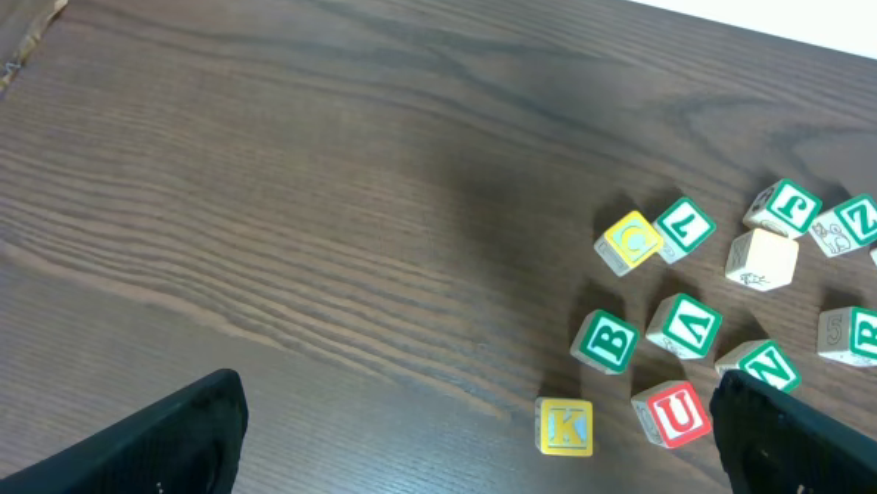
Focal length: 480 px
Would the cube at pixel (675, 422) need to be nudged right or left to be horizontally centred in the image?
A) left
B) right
A

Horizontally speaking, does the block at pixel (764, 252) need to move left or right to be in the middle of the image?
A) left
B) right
A

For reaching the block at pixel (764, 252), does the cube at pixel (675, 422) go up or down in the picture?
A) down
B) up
B

